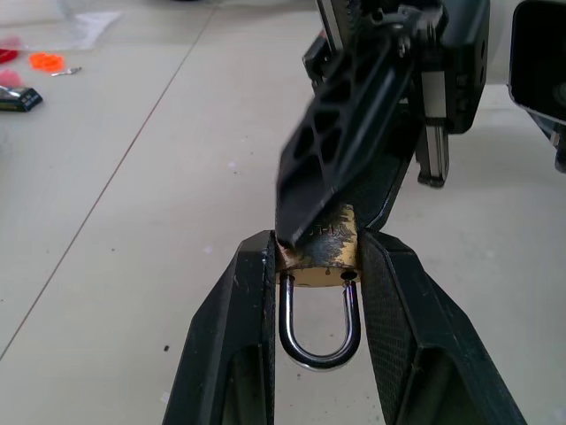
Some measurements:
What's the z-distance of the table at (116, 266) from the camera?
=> About 8.9in.
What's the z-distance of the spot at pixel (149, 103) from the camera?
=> About 14.6in.
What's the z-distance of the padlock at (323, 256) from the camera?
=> About 3.4in.
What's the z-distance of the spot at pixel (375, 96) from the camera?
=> About 3.8in.
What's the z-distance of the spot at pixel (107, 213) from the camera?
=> About 10.2in.
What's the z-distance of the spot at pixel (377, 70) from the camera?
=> About 3.9in.
